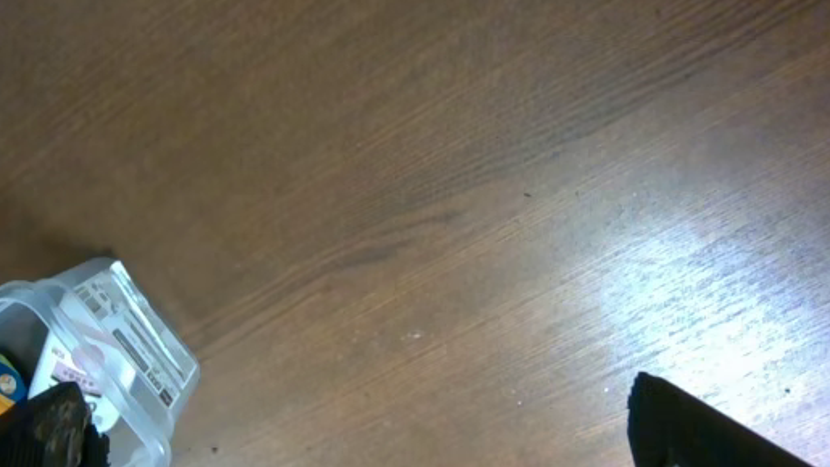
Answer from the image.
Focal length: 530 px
> Quick one: depth of the container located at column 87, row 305?
30.1cm
> Would you need to slide right to line up with the container? Yes or no?
no
